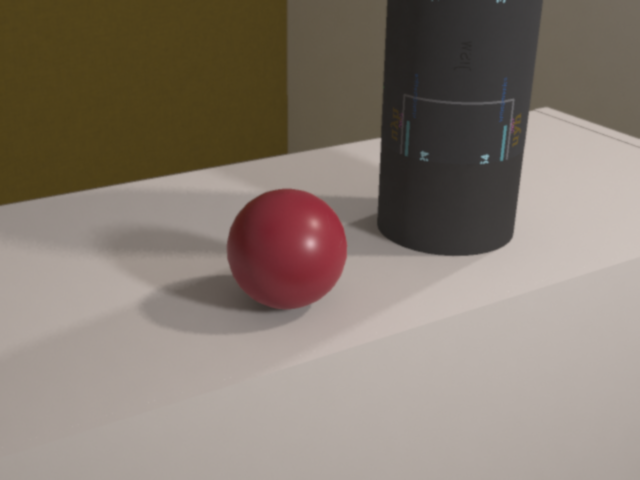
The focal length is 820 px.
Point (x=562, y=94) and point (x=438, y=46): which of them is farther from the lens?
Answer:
point (x=562, y=94)
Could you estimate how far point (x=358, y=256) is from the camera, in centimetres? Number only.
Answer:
34
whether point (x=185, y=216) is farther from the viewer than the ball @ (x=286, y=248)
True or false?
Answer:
True
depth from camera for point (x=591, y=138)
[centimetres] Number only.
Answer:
48
